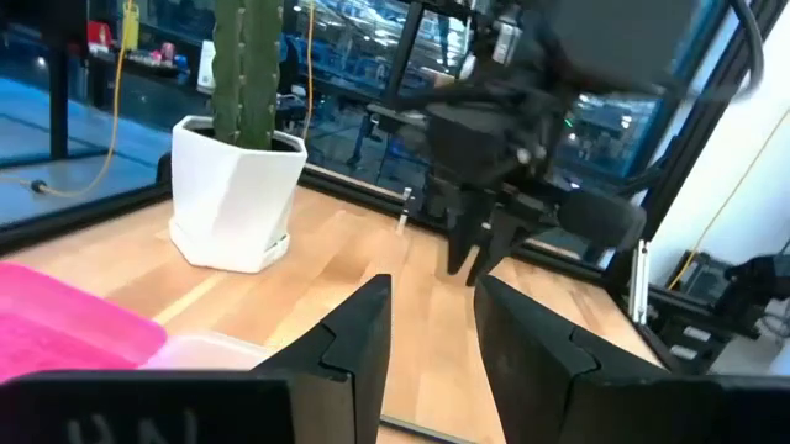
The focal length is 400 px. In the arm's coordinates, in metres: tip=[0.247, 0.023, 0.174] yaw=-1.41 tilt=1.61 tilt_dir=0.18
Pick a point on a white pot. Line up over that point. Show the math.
White pot: pixel (235, 183)
Spot straight below the gripper: below the image
Gap right in the image ≈ -0.153 m
Gap up in the image ≈ 0.278 m
Image right, in the arm's axes = (cos(yaw), sin(yaw)) = (cos(-1.41), sin(-1.41)) = (0.160, -0.987)
Image up, in the arm's axes = (-sin(yaw), cos(yaw)) = (0.987, 0.160)
Move = gap right × image right + gap up × image up = -0.153 × (0.160, -0.987) + 0.278 × (0.987, 0.160) = (0.250, 0.195) m
New position = tip + move = (0.247, 0.023) + (0.250, 0.195) = (0.497, 0.218) m
Length of the move = √(0.250² + 0.195²) = 0.317 m
Already lined up (within 0.02 m)? 0.317 ≥ 0.02, so no
